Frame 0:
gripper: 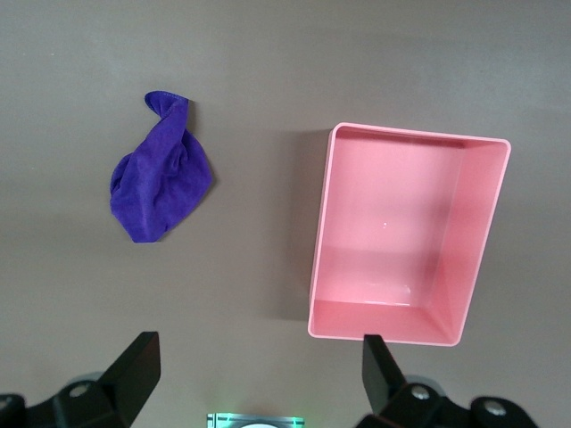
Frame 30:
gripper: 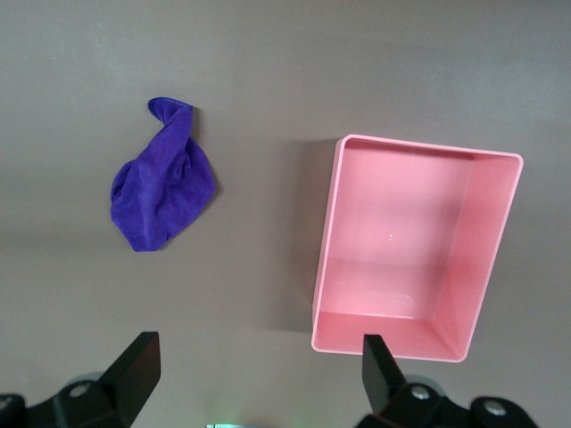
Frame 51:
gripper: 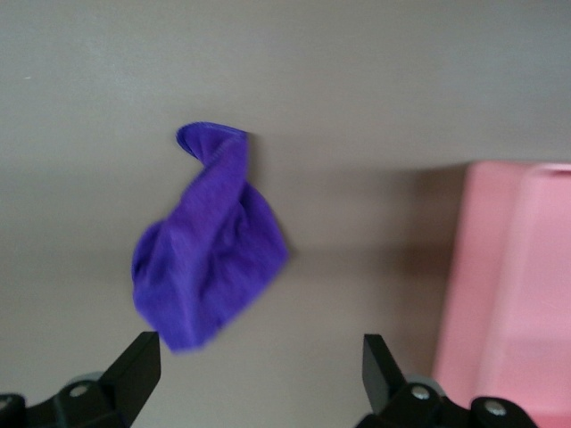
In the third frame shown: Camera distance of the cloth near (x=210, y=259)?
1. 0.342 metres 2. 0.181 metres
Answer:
1
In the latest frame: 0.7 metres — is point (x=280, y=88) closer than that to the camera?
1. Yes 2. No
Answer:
1
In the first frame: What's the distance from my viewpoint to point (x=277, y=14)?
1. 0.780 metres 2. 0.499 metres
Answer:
2
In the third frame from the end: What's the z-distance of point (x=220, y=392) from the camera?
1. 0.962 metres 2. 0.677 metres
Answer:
2
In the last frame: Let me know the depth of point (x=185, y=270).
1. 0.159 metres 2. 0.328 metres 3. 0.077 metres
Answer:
2
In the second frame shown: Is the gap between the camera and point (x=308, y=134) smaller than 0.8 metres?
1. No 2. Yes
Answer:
2
